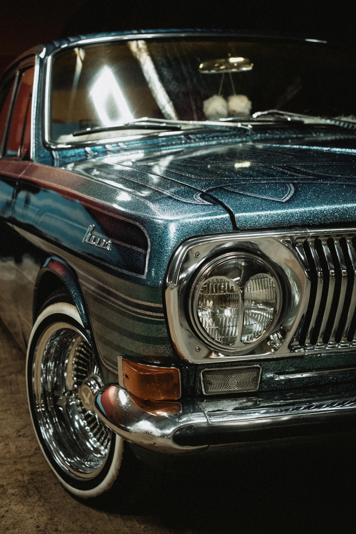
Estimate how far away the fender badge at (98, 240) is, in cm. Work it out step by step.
Edges: (84, 234), (111, 242)
Real size ≈ 6.0 cm
Apparent size = √((111 − 84)² + (242 − 234)²) = 28 px
Focal length ≈ 790 px
Depth = focal length × real size / apparent size = 790 × 6.0 / 28 = 169.3 cm
